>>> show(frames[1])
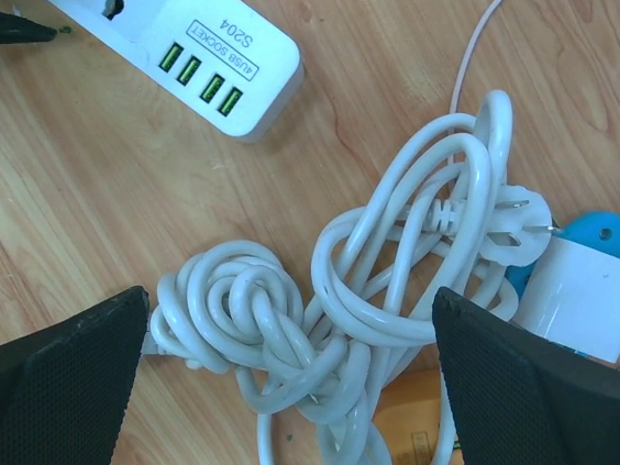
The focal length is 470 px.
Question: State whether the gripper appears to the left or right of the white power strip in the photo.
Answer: right

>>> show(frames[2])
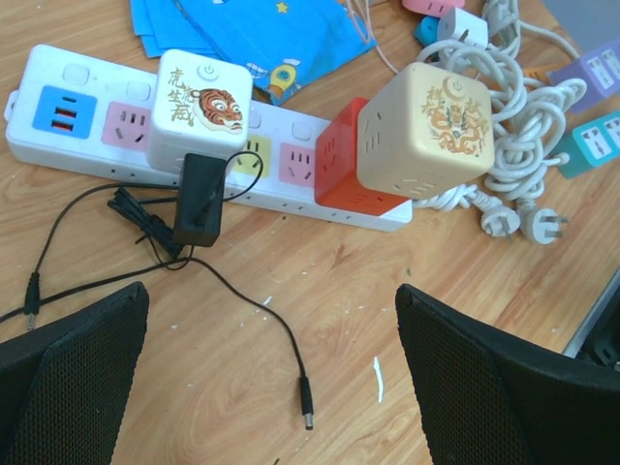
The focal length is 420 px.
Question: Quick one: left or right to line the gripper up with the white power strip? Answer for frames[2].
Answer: left

